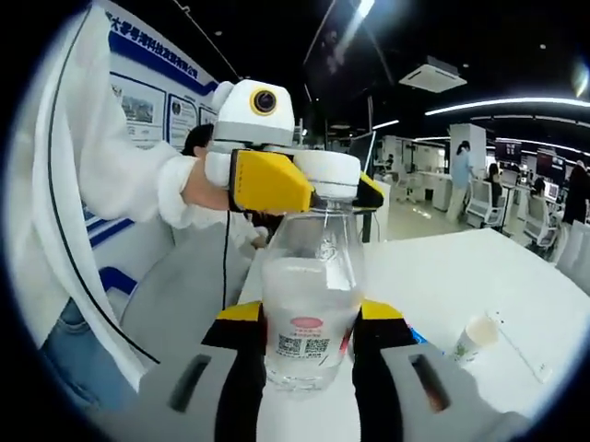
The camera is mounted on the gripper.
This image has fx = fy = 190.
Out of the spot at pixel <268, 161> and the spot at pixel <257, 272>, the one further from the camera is the spot at pixel <257, 272>.
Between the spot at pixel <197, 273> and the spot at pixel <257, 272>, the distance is 19 cm.
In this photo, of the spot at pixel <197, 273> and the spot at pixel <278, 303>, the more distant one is the spot at pixel <197, 273>.
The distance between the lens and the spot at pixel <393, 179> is 479 cm.
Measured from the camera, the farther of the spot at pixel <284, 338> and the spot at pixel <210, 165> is the spot at pixel <210, 165>.
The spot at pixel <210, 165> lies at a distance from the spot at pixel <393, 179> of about 533 cm.
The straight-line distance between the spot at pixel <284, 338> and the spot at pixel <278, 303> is 2 cm.
